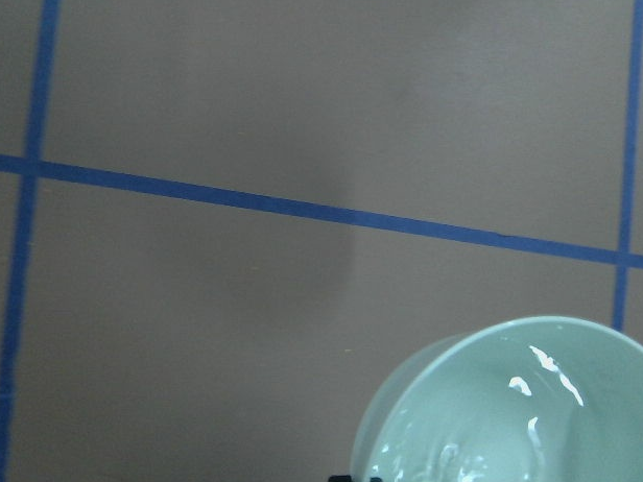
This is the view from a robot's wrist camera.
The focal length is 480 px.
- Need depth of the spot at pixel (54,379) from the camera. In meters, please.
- 0.293 m.
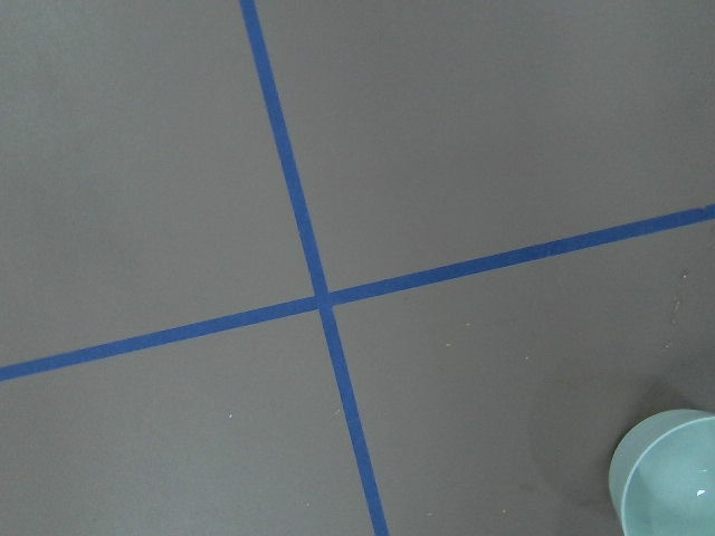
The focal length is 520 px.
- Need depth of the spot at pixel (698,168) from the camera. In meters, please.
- 0.353 m.
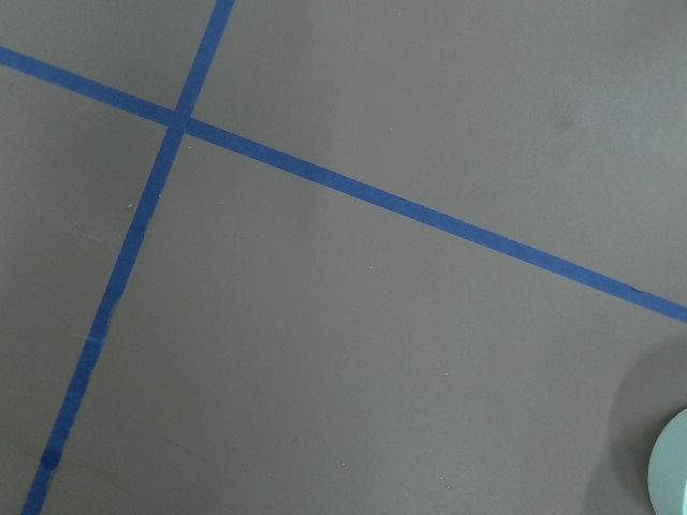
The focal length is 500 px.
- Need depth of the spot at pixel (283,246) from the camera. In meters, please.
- 0.302 m.
